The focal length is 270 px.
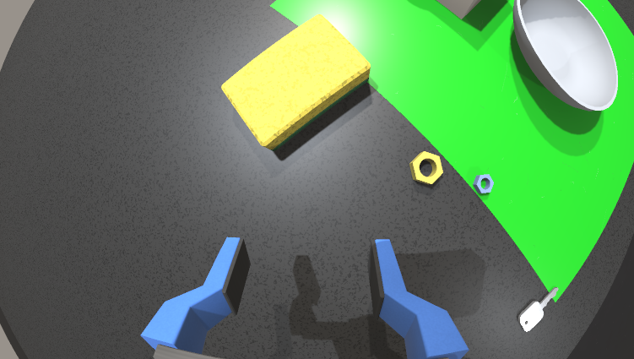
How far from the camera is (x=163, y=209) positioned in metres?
0.198

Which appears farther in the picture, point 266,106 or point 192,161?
point 192,161

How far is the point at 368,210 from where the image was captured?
0.178 m

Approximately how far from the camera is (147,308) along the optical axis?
0.653ft

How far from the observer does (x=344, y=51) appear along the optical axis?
15.7 cm

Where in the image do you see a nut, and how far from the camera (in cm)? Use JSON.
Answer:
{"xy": [434, 165], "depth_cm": 16.7}

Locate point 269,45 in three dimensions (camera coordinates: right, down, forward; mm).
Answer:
(-38, -106, 191)

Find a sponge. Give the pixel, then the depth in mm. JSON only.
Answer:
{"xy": [296, 81], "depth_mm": 160}

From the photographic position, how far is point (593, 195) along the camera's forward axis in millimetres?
150

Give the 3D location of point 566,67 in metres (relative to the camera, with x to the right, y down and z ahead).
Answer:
(0.227, -0.106, 0.153)

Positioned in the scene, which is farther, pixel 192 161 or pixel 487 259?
pixel 192 161

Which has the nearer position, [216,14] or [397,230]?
[397,230]

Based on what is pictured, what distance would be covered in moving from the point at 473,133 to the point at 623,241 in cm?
23.3

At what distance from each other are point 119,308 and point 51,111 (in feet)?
0.912

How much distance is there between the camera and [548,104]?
160mm

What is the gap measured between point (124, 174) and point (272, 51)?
0.572 ft

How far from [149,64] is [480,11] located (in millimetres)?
306

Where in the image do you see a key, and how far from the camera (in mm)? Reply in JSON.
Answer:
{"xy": [534, 312], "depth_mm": 153}

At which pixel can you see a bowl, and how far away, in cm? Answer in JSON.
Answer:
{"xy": [565, 46], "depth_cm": 15.3}

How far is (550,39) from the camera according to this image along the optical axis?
0.511 ft

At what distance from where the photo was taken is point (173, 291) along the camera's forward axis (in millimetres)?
195
